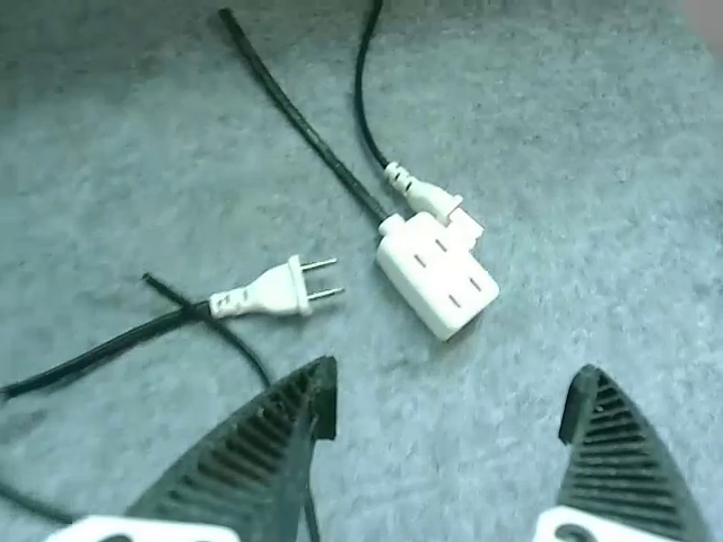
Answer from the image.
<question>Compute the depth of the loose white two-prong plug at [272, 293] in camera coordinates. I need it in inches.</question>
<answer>8in</answer>
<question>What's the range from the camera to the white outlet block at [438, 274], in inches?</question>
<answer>8in</answer>
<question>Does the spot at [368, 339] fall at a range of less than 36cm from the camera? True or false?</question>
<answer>true</answer>
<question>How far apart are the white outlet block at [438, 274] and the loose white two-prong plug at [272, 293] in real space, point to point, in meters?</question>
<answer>0.07m</answer>
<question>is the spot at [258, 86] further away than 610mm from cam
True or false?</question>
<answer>false</answer>
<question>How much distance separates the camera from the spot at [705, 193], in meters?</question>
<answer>0.29m</answer>
